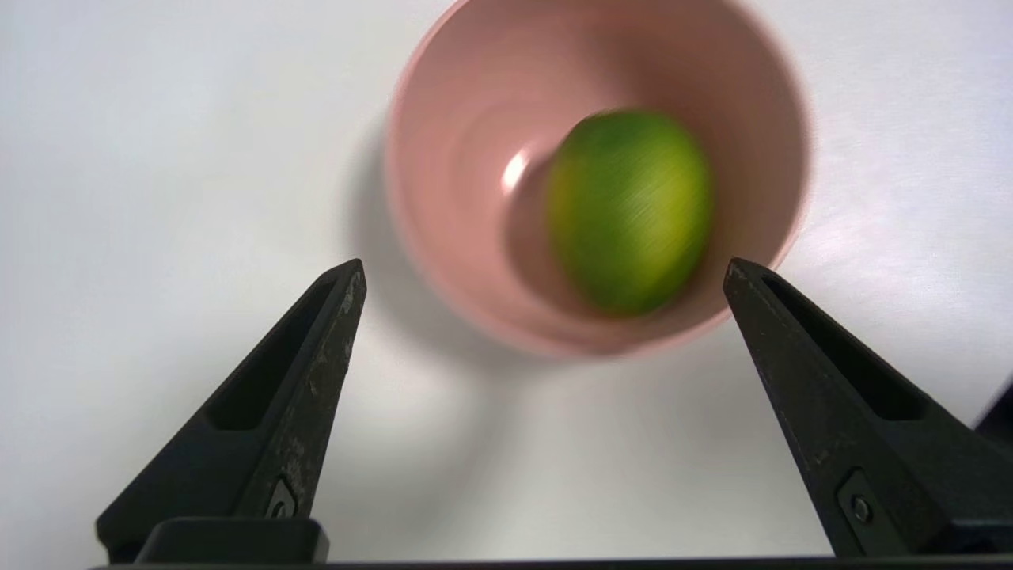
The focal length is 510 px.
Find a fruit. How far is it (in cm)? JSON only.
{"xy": [631, 200], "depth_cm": 18.7}
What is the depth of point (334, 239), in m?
0.263
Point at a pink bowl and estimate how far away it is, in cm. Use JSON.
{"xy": [522, 64], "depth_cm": 23.1}
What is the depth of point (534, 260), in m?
0.247
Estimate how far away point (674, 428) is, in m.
0.235
